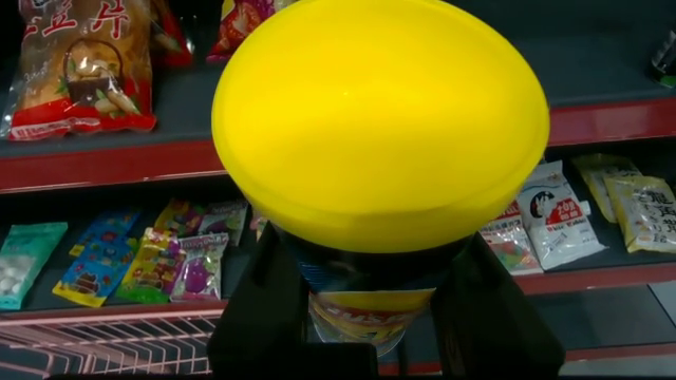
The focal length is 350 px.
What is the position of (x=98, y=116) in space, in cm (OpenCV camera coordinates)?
(-26.9, -9.1, 37.9)

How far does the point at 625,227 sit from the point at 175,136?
0.849m

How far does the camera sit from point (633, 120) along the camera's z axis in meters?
0.353

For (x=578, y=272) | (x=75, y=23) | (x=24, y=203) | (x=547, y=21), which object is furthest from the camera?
(x=24, y=203)

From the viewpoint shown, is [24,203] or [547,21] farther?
[24,203]

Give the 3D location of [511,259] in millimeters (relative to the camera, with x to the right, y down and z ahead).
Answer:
(341, 121, 676)

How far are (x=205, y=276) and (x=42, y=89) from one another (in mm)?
424

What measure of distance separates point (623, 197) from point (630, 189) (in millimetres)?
34

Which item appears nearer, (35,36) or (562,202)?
(35,36)

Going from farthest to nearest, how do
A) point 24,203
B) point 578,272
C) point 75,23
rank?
1. point 24,203
2. point 578,272
3. point 75,23

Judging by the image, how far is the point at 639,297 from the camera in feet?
3.394

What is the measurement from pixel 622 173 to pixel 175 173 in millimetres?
924

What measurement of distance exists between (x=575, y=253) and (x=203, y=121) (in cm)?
71.7

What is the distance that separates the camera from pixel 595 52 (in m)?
0.411

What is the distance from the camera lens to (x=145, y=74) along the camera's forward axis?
1.317 ft

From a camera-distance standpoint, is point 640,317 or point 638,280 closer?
point 638,280

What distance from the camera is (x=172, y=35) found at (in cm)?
47.2

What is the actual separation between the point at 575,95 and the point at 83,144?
0.533 m

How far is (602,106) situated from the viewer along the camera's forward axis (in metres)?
0.348

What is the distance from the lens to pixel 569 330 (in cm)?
98.6

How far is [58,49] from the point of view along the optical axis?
38.1 centimetres

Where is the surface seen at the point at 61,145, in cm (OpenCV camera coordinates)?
(-31.1, -6.0, 38.0)

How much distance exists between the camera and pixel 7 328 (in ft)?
1.552
